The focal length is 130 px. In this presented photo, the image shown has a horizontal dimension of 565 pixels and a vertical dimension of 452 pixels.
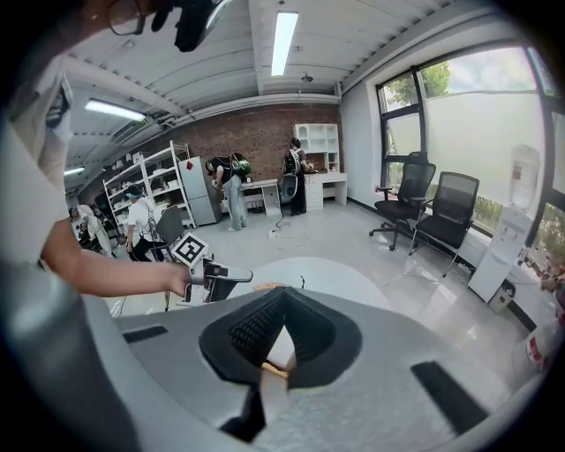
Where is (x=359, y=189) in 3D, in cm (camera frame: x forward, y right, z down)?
(273.1, 174.6, -72.7)

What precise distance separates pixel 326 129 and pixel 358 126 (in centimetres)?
73.3

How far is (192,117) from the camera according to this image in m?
2.199

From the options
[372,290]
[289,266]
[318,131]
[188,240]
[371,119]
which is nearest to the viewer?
[188,240]

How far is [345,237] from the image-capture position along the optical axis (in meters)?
1.787

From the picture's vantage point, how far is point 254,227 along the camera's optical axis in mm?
2509

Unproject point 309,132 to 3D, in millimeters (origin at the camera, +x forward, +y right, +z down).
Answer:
(2636, 599, -1986)

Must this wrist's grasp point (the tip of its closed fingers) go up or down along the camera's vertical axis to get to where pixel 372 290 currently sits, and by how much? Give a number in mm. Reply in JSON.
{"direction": "down", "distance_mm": 159}

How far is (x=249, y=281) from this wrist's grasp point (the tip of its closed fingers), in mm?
228

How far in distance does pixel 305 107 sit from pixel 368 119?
1.531 m

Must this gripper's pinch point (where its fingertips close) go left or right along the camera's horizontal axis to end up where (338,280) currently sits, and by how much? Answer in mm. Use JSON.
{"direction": "right", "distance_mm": 192}

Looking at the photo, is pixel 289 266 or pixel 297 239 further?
pixel 297 239

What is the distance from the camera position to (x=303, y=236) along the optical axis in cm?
198.1

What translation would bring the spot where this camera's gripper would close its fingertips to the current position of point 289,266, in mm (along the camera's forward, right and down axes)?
(394, 32, 121)

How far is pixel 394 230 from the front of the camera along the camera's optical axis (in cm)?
147.0

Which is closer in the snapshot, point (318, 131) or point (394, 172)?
point (394, 172)

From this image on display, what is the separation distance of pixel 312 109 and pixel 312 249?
3267 mm

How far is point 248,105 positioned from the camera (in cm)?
232.0

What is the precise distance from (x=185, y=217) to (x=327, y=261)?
3572 mm

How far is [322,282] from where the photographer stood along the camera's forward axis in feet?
1.327

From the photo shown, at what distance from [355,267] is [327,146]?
107.89 inches

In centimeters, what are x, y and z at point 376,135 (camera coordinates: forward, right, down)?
(198.0, 180.1, -165.1)

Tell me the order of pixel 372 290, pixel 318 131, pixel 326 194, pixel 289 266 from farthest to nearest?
pixel 326 194 > pixel 318 131 > pixel 289 266 > pixel 372 290

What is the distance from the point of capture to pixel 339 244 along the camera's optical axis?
5.392ft

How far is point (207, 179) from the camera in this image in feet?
8.618

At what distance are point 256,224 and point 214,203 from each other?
47.64 inches
